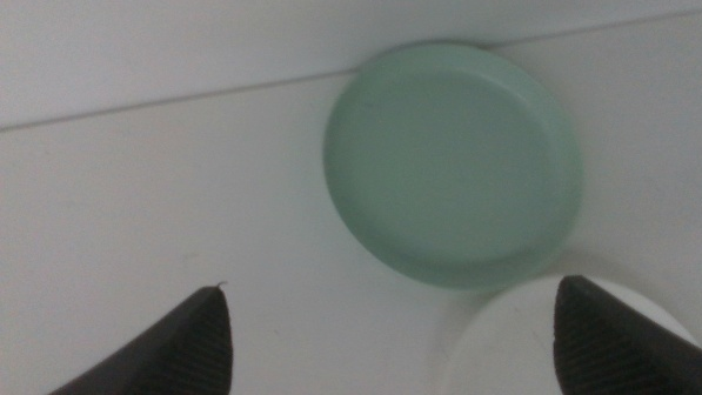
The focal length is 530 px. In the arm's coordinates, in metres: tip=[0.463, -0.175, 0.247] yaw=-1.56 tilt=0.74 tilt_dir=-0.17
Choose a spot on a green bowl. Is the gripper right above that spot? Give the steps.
Green bowl: at (452, 162)
Spot straight below the gripper: (328, 365)
Offset right in the image: about 0.098 m
Offset up in the image: about 0.149 m
Image right, in the arm's axes = (cos(yaw), sin(yaw)) = (cos(-1.56), sin(-1.56)) = (0.011, -1.000)
Image up, in the arm's axes = (-sin(yaw), cos(yaw)) = (1.000, 0.011)
Move = offset right * image right + offset up * image up = 0.098 * (0.011, -1.000) + 0.149 * (1.000, 0.011) = (0.150, -0.096) m
New position = tip + move = (0.463, -0.175) + (0.150, -0.096) = (0.613, -0.271) m
Length of the move = sqrt(0.150^2 + (-0.096)^2) = 0.178 m
Lined up (within 0.02 m)? 0.178 >= 0.02, so no
